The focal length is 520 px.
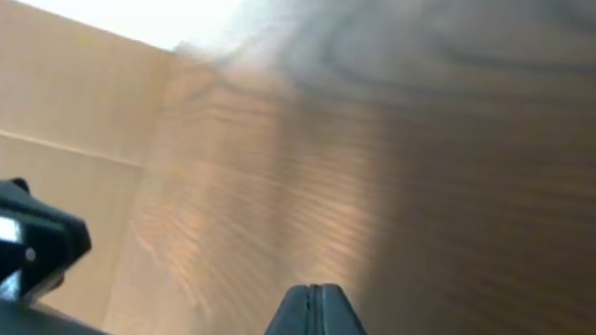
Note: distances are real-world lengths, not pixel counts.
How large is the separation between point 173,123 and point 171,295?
0.969 feet

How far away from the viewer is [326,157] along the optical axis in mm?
361

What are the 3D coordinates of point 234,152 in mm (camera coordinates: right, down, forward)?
(-63, -16, 529)

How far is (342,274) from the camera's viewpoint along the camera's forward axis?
31.6cm

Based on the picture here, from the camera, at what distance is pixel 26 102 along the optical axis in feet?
2.749

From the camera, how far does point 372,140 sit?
1.032 ft

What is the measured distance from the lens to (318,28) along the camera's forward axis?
16.51 inches

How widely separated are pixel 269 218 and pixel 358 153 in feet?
0.400

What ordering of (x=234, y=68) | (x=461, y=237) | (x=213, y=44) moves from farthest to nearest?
(x=213, y=44)
(x=234, y=68)
(x=461, y=237)

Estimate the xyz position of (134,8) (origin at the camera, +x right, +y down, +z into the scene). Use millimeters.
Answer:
(-253, -247, 803)

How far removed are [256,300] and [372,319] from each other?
149 mm

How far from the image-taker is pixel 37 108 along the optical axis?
84.6cm

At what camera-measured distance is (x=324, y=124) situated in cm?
37.3

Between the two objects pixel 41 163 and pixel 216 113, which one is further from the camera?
pixel 41 163

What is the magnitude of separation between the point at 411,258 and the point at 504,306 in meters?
0.061

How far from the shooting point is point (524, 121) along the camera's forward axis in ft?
0.715

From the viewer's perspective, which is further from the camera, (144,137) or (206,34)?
(144,137)

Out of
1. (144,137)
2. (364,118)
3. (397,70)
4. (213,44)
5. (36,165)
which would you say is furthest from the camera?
(144,137)

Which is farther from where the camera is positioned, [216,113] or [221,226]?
[216,113]

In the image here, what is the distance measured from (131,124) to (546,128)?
807mm

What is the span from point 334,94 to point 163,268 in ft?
1.292

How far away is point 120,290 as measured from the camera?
0.872 meters

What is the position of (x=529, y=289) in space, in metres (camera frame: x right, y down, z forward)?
(0.089, 0.047, 0.201)
